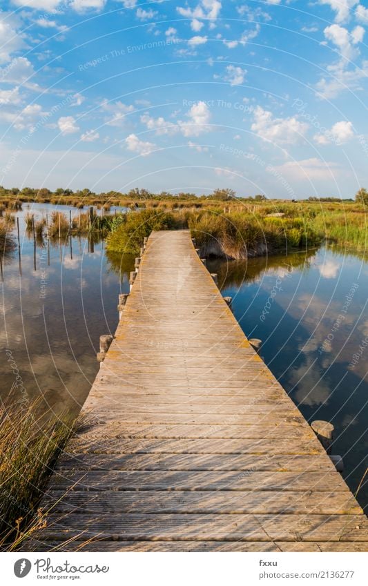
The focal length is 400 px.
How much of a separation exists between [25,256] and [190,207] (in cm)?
1530

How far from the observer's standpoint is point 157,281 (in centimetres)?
1052

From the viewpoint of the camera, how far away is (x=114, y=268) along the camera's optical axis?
18344 millimetres

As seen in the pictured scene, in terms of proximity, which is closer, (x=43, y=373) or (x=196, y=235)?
(x=43, y=373)

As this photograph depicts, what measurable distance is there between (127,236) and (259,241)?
292 inches

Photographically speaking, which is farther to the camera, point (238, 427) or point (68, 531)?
point (238, 427)

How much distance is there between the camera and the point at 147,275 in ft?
37.0

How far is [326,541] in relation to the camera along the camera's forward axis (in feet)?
8.75

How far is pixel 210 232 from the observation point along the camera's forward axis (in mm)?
21047

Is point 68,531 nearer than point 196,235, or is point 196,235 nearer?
point 68,531

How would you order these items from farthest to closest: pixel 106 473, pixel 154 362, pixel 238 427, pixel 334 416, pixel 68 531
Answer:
pixel 334 416
pixel 154 362
pixel 238 427
pixel 106 473
pixel 68 531

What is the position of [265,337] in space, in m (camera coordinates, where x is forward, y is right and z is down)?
(10.29, 2.10, 1.14)

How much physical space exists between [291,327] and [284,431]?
24.6ft

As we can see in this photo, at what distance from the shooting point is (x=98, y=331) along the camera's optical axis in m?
10.1

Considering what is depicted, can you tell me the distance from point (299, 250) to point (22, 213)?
85.1 ft

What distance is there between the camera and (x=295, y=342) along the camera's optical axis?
9.98 m

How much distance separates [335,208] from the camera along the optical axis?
4684 cm

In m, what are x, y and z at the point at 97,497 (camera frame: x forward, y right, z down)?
(2.98, -0.65, 1.53)

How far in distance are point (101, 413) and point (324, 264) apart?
19034 millimetres

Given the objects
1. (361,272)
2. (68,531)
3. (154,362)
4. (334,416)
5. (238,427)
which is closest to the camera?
(68,531)

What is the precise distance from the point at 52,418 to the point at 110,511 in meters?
3.38

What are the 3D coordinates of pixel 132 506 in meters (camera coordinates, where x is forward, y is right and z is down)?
(2.89, -0.38, 1.55)

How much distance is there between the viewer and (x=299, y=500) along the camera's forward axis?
3.01 metres
